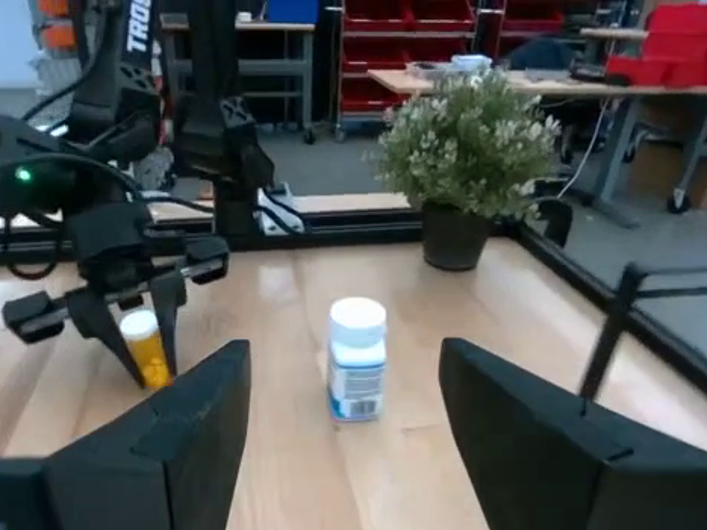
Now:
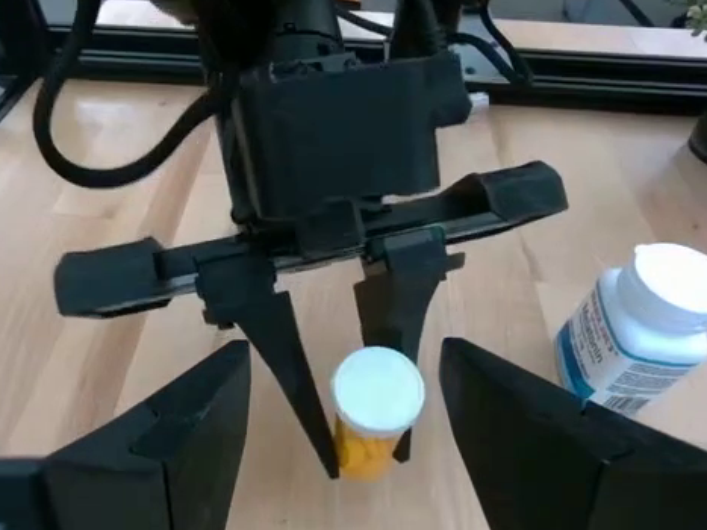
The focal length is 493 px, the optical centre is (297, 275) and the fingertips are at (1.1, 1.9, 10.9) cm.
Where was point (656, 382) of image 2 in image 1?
[367, 384]
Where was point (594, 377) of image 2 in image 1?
[336, 393]
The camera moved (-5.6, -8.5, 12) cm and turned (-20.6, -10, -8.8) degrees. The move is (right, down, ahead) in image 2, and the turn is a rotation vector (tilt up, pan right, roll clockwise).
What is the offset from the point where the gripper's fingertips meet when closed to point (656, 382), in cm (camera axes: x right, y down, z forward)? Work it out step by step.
Same point in image 1: (367, 384)
Lens distortion: small
Corrected for the turn = (367, 384) rotated by (20.6, 10, 8.8) degrees = (452, 222)
Shift in x = 452 - 656 = -204 px
Pixels from centre = 452 - 297 = 155 px
Depth = (focal length * move right - pixels from centre * move ahead) / shift = (493 * (-5.6) - 155 * 12) / (-204) = (-2760.8 - 1860) / (-204) = -4620.8 / (-204) = 22.7 cm
Right of the camera: about 16.8 cm
Down from the camera: about 5.0 cm
Offset = (right, down, depth) - fingertips = (16.8, 5.0, 22.7) - (1.1, 1.9, 10.9) = (15.7, 3.1, 11.8) cm
Between the fingers? no
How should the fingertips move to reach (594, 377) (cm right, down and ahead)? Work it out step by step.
Same point in image 1: (336, 393)
Lens distortion: small
Corrected for the turn = (336, 393) rotated by (20.6, 10, 8.8) degrees = (418, 226)
Shift in x = 418 - 594 = -176 px
Pixels from centre = 418 - 297 = 121 px
Depth = (focal length * move right - pixels from centre * move ahead) / shift = (493 * (-5.6) - 121 * 12) / (-176) = (-2760.8 - 1452) / (-176) = -4212.8 / (-176) = 23.9 cm
Right of the camera = (x - centre x) * depth / focal length = (594 - 297) * 23.9 / 493 = 14.4 cm
Down from the camera = (y - centre y) * depth / focal length = (377 - 275) * 23.9 / 493 = 4.9 cm
Offset = (right, down, depth) - fingertips = (14.4, 4.9, 23.9) - (1.1, 1.9, 10.9) = (13.3, 3.0, 13.0) cm
Between the fingers? no
